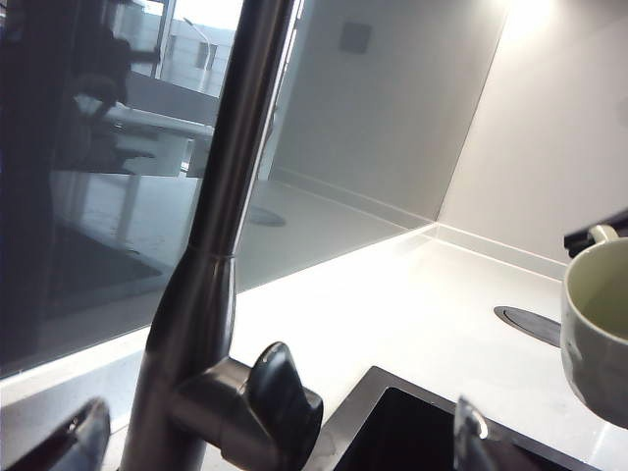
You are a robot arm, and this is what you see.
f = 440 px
TCP lateral offset to the faucet @ (x=199, y=396)	5 cm to the left
the mug left/right from fingers	17 cm to the right
tool tip to the faucet @ (x=199, y=396) along axis	8 cm
the mug z distance from camera	26 cm
